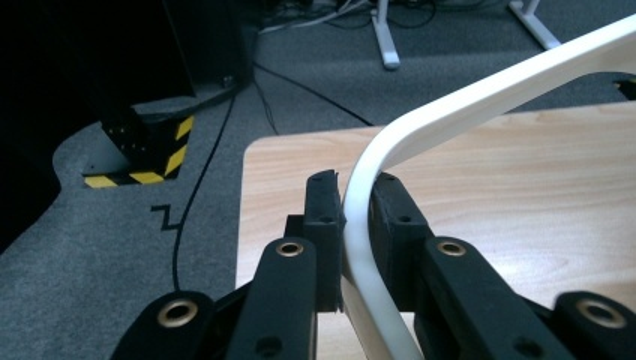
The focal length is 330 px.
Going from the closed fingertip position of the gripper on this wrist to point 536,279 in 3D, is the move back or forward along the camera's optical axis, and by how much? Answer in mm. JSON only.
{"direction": "forward", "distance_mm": 148}

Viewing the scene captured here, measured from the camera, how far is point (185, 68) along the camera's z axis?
3.689 feet

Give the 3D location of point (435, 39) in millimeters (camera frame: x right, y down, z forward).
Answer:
(566, -684, 1571)

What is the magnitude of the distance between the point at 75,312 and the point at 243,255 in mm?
874

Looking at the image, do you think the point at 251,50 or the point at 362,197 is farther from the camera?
the point at 251,50

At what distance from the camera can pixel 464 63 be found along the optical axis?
1447 mm

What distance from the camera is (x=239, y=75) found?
1.365m

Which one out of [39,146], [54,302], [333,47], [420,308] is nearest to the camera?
[420,308]

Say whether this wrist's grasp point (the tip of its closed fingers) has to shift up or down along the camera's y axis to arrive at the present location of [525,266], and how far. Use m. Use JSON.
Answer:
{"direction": "down", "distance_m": 0.064}

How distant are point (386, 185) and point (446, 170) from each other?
0.255m

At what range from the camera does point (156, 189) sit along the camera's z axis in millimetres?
1098

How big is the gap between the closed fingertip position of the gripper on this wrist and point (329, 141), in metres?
0.252

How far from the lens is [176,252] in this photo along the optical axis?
958 millimetres

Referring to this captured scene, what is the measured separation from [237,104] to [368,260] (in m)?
1.352

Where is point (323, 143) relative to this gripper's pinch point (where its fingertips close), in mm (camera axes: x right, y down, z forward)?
(-5, -49, 245)

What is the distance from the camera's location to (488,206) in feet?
0.994

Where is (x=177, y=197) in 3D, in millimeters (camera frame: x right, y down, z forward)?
(-468, 55, 1076)

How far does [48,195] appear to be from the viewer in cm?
108.9

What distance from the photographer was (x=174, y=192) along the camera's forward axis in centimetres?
108.7

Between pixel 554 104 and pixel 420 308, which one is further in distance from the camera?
pixel 554 104

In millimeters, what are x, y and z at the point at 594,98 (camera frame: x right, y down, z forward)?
(1089, -326, 1277)

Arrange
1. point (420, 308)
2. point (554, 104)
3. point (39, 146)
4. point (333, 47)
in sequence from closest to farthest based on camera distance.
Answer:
point (420, 308), point (39, 146), point (554, 104), point (333, 47)

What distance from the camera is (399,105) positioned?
129.9cm

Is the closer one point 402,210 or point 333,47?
point 402,210

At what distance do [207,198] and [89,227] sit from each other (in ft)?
1.229

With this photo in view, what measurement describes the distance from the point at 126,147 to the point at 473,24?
5.533 feet

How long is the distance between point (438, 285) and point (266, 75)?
1.503 metres
